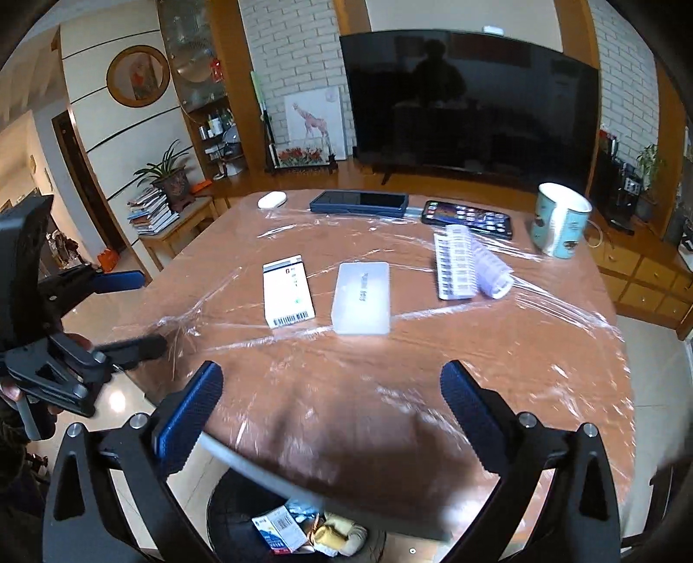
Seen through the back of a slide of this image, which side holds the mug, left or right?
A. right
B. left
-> B
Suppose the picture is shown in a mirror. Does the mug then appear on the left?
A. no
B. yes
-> B
